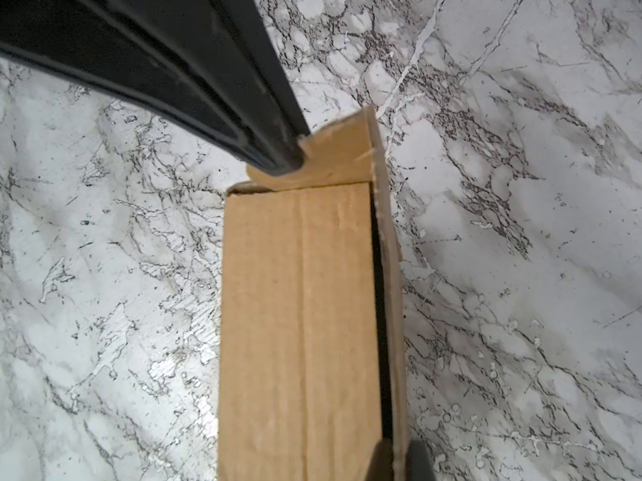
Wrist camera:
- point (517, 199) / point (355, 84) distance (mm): 152
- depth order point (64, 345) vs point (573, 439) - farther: point (64, 345)
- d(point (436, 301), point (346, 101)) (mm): 160
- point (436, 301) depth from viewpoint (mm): 270
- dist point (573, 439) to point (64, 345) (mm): 346
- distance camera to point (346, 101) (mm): 318
